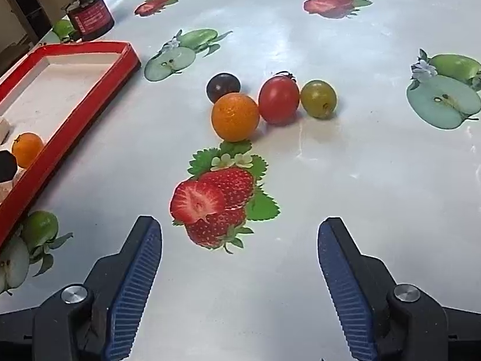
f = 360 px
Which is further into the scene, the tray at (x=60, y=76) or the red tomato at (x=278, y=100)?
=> tray
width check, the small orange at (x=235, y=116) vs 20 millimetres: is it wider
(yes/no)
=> Yes
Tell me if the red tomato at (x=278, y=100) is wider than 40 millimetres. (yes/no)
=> No
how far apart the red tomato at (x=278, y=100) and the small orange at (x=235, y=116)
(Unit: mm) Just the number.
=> 32
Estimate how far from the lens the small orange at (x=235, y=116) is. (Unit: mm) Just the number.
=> 246
